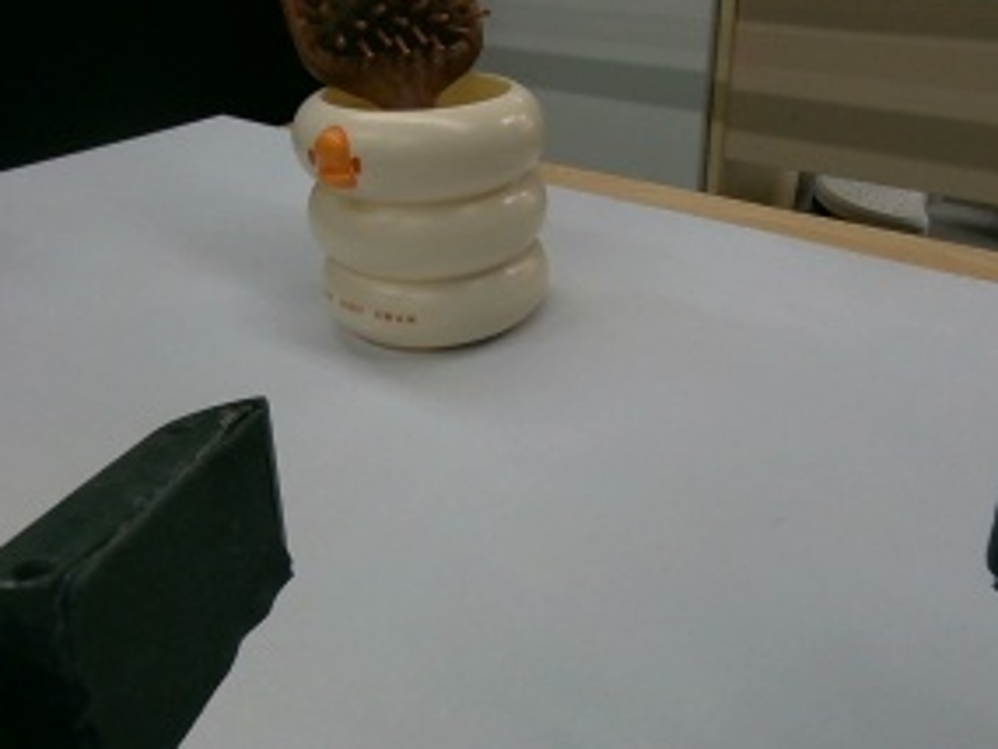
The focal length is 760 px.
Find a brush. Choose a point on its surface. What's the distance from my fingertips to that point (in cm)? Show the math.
Where the fingertips would meet: at (625, 421), depth ~ 11.2 cm
Brush: at (383, 15), depth ~ 30.2 cm
Forward = object depth - fingertip depth = 30.2 - 11.2 = 19.0 cm
Right of the fingertips ~ -8.1 cm
Down from the fingertips ~ -15.0 cm
Straight-line distance = sqrt(forward**2 + right**2 + down**2) = sqrt(19.0**2 + (-8.1)**2 + (-15.0)**2) = 25.5 cm
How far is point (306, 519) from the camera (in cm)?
24.2
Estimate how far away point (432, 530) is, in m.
0.238
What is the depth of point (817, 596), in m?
0.215
